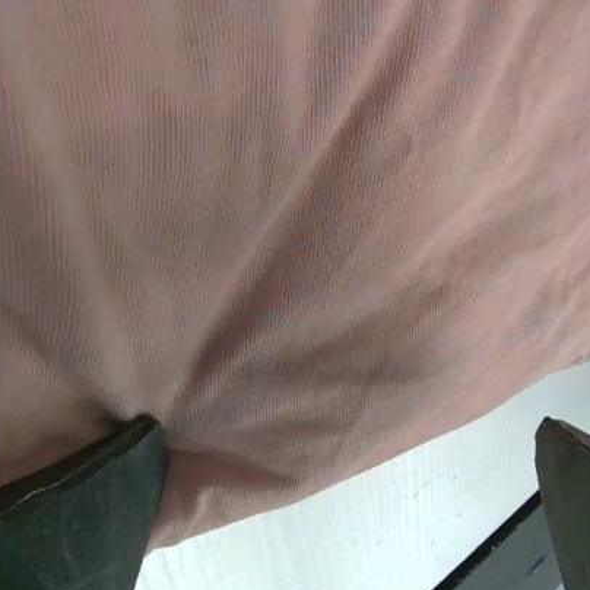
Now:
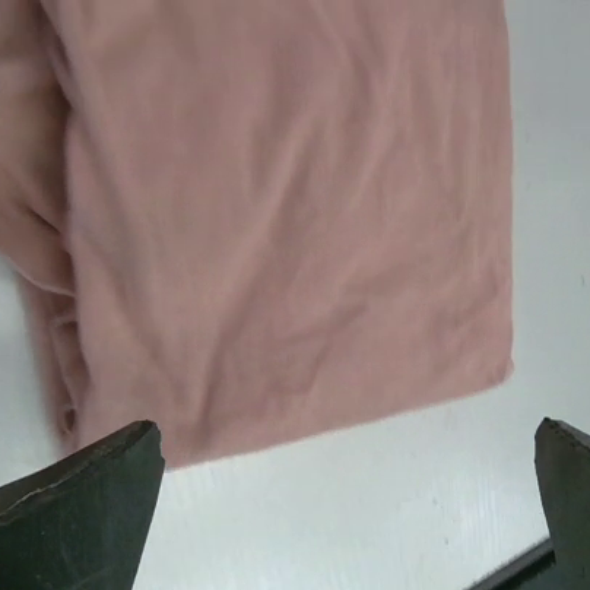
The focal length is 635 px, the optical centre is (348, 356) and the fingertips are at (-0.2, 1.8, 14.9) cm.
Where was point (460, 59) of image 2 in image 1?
out of view
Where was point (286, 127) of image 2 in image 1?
out of view
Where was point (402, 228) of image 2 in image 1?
[525, 164]
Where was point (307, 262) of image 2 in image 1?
[373, 230]
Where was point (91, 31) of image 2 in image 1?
out of view
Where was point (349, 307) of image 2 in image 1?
[424, 291]
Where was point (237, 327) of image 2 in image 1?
[228, 347]
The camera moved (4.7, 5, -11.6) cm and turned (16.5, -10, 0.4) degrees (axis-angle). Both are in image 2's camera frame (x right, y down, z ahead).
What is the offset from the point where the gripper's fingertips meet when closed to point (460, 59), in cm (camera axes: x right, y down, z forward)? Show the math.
Same point in image 1: out of view, so can't triangulate
Depth by eye: about 28.0 cm
Right of the camera = (x - centre x) * depth / focal length = (460 - 348) * 28.0 / 635 = 4.9 cm
Down from the camera = (y - centre y) * depth / focal length = (59 - 356) * 28.0 / 635 = -13.1 cm
Offset = (right, down, depth) - fingertips = (4.9, -13.1, 28.0) - (-0.2, 1.8, 14.9) = (5.1, -14.9, 13.1) cm
If I closed now, would that point be between the fingertips? no
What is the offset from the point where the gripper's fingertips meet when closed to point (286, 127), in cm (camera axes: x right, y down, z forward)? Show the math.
Same point in image 1: out of view, so can't triangulate
Depth by eye: about 23.5 cm
Right of the camera = (x - centre x) * depth / focal length = (286 - 348) * 23.5 / 635 = -2.3 cm
Down from the camera = (y - centre y) * depth / focal length = (127 - 356) * 23.5 / 635 = -8.5 cm
Offset = (right, down, depth) - fingertips = (-2.3, -8.5, 23.5) - (-0.2, 1.8, 14.9) = (-2.1, -10.3, 8.6) cm
If I closed now, would that point be between the fingertips? no
